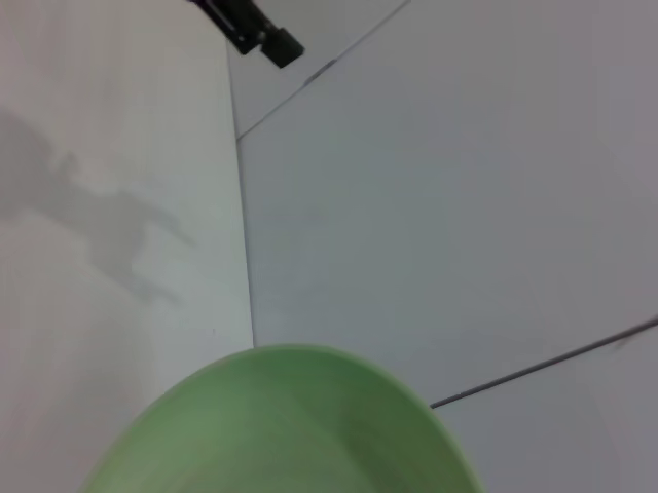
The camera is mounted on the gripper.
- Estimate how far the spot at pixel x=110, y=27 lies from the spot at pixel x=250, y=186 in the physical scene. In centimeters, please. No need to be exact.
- About 22 cm.
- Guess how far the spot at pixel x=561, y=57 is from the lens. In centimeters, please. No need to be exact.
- The spot at pixel x=561, y=57 sits about 50 cm away.
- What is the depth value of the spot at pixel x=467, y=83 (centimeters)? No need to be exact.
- 55 cm.
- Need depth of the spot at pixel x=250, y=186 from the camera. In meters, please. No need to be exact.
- That's 0.72 m.
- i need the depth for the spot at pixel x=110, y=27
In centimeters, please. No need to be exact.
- Somewhere near 68 cm.
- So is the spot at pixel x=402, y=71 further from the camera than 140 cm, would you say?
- Nope
